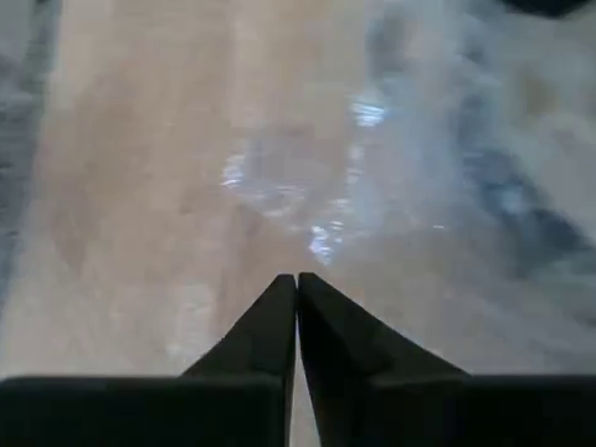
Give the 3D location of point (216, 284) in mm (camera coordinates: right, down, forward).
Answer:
(-34, 26, 166)

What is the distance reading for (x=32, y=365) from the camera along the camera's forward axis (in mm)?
160

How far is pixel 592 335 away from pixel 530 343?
0.071 ft

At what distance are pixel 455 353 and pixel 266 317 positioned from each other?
0.106m

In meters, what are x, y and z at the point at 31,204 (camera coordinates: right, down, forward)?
(-0.126, -0.009, 0.180)

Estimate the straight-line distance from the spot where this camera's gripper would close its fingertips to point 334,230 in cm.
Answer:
6.5

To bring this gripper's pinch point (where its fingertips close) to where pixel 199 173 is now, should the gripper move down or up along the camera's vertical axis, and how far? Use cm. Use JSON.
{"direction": "up", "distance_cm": 4.2}

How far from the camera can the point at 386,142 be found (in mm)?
181

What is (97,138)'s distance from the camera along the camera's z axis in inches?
7.40

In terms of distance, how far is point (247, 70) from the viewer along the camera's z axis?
0.639 feet

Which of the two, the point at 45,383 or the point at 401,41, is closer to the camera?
the point at 45,383

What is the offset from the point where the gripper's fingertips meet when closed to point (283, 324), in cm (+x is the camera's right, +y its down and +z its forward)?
(-0.4, -0.1, -3.7)

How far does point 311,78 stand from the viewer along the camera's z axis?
0.629ft

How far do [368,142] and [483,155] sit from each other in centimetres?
4.8

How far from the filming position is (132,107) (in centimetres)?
19.2

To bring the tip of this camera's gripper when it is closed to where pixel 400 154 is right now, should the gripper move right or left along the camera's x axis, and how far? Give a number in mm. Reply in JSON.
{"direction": "right", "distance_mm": 43}

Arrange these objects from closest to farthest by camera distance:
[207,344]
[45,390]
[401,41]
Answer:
[45,390] < [207,344] < [401,41]

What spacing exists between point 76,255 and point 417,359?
160mm

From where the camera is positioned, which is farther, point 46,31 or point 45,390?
point 46,31

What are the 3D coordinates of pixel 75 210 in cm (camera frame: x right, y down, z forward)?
(-10.3, -0.6, 17.8)

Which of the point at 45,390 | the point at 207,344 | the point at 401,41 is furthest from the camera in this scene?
the point at 401,41

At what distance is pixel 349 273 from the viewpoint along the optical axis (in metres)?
0.165

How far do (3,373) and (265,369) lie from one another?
0.163m

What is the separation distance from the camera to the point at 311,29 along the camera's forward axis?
0.200 metres

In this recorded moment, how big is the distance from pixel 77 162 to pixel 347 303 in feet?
0.525

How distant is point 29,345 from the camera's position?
162 mm
